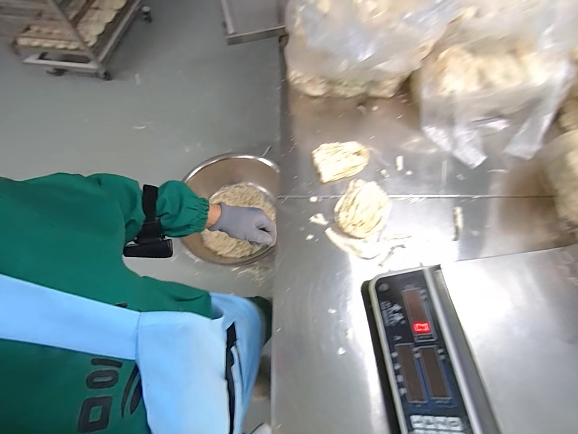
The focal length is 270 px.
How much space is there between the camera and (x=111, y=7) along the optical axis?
184.3 centimetres

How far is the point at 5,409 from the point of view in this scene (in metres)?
0.130

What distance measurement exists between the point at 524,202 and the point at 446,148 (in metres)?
0.248

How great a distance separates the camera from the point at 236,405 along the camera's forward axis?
0.399m

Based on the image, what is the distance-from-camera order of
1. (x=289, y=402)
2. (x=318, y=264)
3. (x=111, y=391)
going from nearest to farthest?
(x=111, y=391), (x=289, y=402), (x=318, y=264)

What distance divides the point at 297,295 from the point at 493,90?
0.637m

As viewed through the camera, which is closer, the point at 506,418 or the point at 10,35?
the point at 506,418

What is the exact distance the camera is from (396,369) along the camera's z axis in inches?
17.21

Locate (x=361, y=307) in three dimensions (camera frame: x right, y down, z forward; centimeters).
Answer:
(14.2, 17.8, 52.0)

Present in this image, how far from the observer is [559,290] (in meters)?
0.415

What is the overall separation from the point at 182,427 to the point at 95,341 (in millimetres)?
96

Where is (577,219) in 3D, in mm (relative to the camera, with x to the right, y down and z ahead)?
(595, 6, 547)

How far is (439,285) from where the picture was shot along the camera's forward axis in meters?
0.431

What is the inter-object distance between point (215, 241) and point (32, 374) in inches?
49.92

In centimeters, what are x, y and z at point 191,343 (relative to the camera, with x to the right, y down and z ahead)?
(-9.0, 11.7, 24.5)

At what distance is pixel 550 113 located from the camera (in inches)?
23.91

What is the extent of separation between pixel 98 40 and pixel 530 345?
2584 millimetres

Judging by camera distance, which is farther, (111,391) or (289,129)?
(289,129)

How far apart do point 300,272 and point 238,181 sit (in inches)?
40.53

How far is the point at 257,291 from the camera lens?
1.298 metres

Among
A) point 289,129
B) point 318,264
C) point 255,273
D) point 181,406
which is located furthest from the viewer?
point 255,273

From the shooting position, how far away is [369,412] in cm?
45.0

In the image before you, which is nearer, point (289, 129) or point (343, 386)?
point (343, 386)
